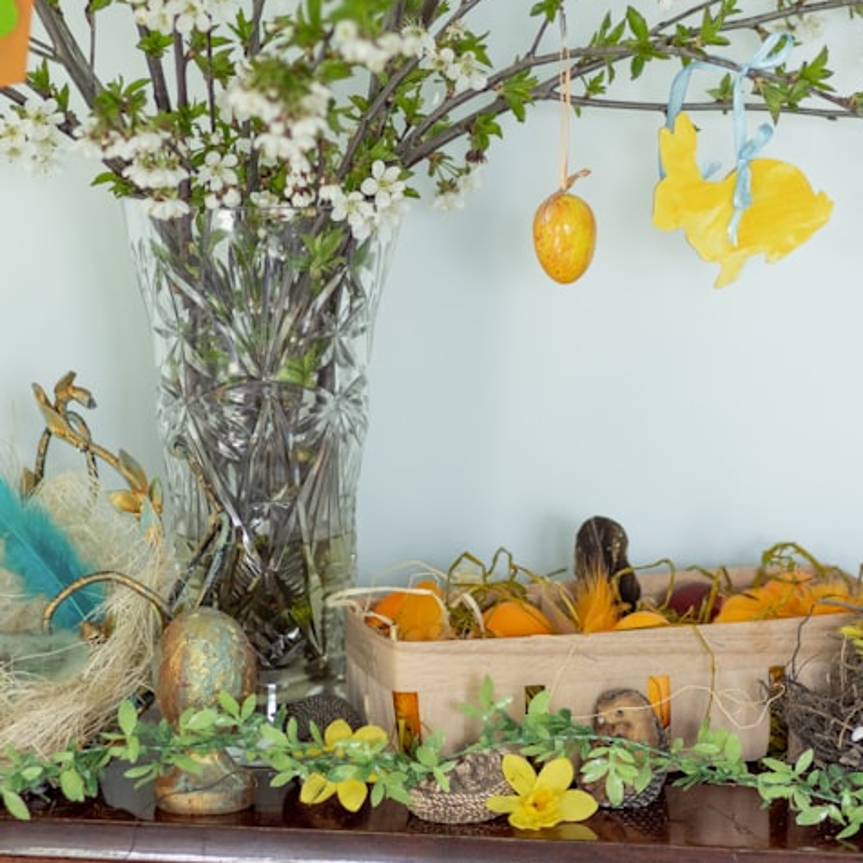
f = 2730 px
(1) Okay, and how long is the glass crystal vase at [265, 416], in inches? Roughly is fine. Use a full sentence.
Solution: Judging from the image, the glass crystal vase at [265, 416] is about 9 in long.
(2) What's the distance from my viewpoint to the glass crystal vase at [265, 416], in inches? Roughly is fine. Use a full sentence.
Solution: Seen from the camera, the glass crystal vase at [265, 416] lies at a depth of 51 in.
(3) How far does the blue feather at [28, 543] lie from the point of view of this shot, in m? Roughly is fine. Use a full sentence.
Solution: The z-distance from the camera to the blue feather at [28, 543] is 1.32 m.
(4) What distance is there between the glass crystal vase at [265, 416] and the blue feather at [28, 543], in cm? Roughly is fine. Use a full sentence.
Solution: The real-world distance between the glass crystal vase at [265, 416] and the blue feather at [28, 543] is approximately 13 cm.
